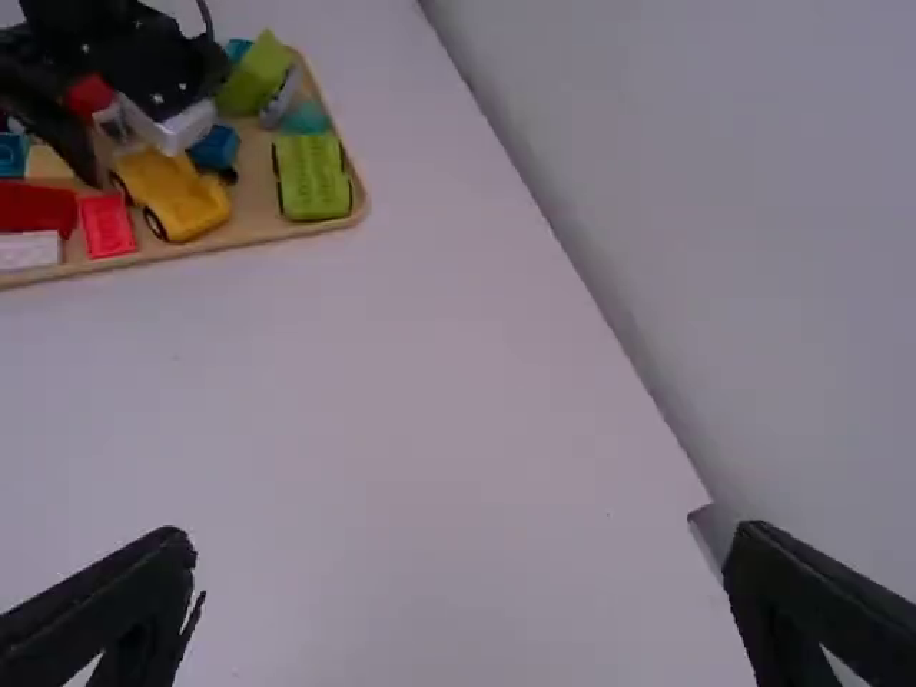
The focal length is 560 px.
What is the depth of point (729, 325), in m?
0.41
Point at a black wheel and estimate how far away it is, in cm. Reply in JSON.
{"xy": [150, 218], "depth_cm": 43.6}
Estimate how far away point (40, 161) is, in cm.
44.0
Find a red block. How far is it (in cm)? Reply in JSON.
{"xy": [106, 228], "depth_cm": 43.1}
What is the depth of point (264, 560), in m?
0.34
